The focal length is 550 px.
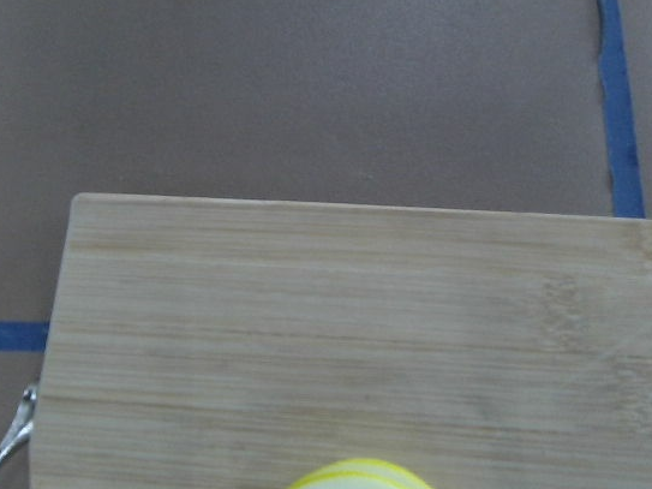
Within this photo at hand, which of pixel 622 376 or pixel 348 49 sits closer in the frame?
pixel 622 376

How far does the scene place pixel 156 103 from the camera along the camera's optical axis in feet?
0.673

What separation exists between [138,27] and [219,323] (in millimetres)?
123

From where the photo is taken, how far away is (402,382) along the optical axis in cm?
16.6

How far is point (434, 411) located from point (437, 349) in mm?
18

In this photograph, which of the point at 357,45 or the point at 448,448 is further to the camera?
the point at 357,45

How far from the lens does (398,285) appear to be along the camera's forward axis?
0.563 ft

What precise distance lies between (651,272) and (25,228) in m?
0.208

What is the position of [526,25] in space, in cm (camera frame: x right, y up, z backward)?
(7.5, 8.2, -20.8)

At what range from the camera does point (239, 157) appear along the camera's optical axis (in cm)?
20.0

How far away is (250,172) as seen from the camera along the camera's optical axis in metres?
0.199

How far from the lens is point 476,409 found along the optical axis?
16.4 cm

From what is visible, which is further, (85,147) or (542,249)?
(85,147)

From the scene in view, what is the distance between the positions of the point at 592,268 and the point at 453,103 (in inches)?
2.94

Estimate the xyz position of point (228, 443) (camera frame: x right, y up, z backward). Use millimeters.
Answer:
(-29, -58, -163)

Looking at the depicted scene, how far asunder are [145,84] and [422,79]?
103mm

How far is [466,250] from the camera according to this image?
0.570 ft

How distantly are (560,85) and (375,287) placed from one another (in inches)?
4.10

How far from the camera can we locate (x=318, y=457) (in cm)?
16.2

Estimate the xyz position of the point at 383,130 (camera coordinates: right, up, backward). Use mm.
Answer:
(21, 41, -201)

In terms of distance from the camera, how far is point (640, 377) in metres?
0.165
